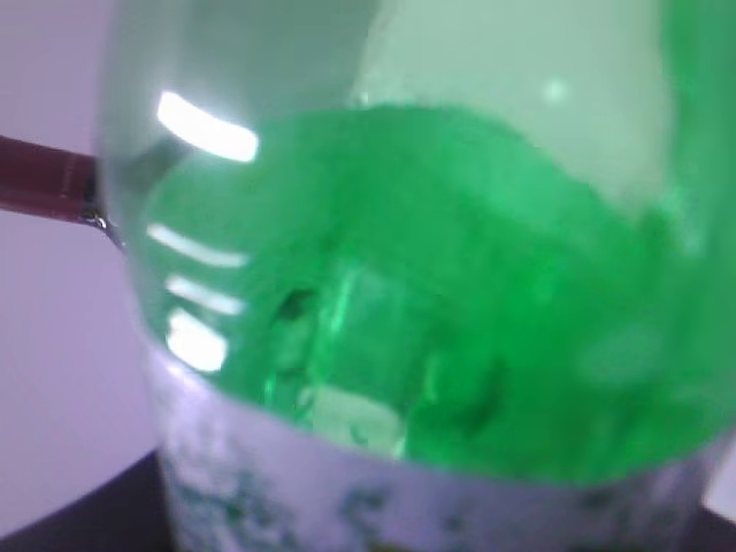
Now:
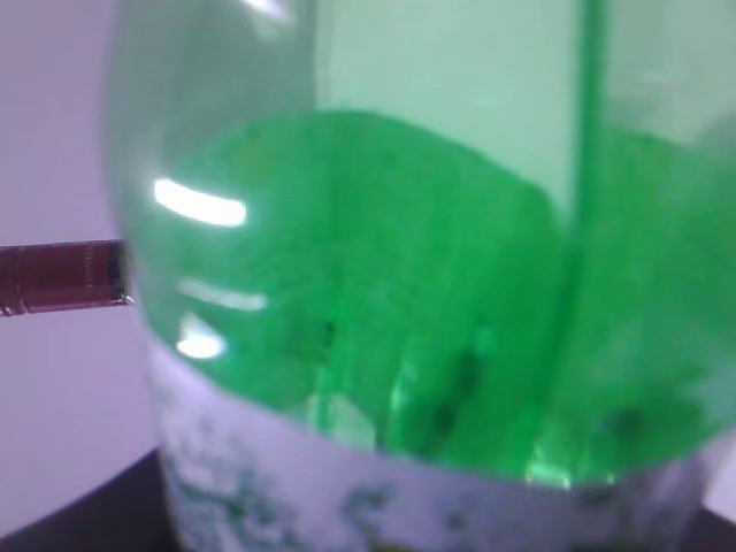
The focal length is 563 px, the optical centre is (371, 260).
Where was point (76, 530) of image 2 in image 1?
on the gripper
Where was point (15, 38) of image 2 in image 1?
out of view
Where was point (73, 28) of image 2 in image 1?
out of view
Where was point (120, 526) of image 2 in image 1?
on the gripper
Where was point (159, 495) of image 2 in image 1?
on the gripper
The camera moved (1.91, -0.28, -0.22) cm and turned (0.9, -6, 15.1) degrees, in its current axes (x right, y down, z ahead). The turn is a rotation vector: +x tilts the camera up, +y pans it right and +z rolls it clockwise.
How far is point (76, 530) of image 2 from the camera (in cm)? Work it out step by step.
Match in image 1: it moves with the camera, so can't triangulate
Estimated depth ≈ 6.4 cm
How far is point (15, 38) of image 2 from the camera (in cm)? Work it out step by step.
Match in image 1: out of view, so can't triangulate
Estimated depth ≈ 32.9 cm
